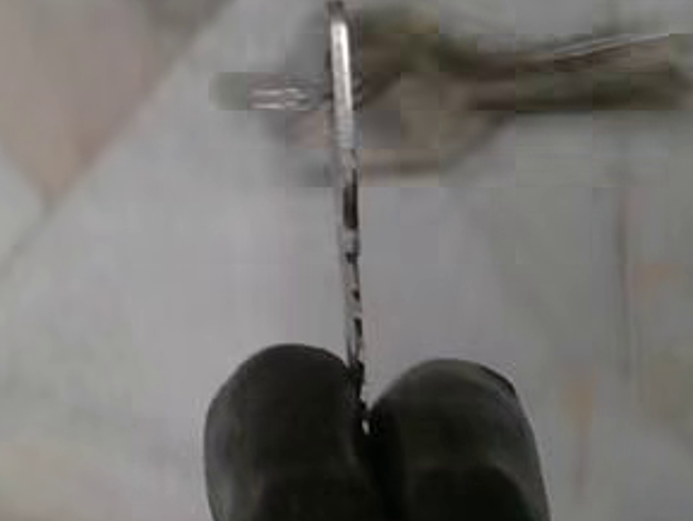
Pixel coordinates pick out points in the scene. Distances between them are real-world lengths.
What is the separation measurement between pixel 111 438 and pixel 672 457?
384 millimetres

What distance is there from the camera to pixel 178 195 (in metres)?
0.67

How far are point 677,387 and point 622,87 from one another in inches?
8.79

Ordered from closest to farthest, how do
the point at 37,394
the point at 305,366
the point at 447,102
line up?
1. the point at 305,366
2. the point at 37,394
3. the point at 447,102

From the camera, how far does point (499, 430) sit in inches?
3.24

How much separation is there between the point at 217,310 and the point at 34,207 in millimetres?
142

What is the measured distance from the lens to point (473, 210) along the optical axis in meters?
0.70

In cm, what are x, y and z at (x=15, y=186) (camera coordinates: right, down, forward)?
(-22.5, -5.0, 65.7)

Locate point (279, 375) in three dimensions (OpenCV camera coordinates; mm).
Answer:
(-6, 11, 91)

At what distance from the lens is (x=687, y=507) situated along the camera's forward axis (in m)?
0.66

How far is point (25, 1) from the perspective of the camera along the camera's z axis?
68.5cm

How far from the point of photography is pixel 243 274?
0.66m

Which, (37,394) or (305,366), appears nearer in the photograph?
(305,366)

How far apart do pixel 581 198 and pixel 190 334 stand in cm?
29.4

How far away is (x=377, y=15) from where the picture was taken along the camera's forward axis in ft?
2.36

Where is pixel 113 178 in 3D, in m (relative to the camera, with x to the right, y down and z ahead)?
(-0.159, -0.055, 0.665)

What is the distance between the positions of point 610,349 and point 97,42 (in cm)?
41.6

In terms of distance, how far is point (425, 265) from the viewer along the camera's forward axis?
2.233 feet

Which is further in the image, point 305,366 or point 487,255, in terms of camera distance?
point 487,255

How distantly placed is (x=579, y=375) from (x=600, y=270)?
0.255ft

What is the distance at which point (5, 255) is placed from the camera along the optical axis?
2.119 feet

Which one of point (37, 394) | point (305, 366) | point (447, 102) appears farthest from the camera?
point (447, 102)
